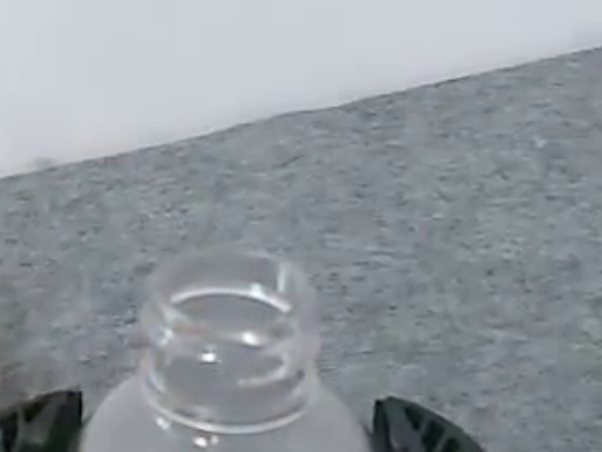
the spot at x=433, y=139 or the spot at x=529, y=423 nearer camera	spot at x=529, y=423
depth reading for the spot at x=113, y=245 (centimetres)	41.3
estimated 3D distance, the spot at x=113, y=245 to the spot at x=584, y=172 (centimetres)	21.0
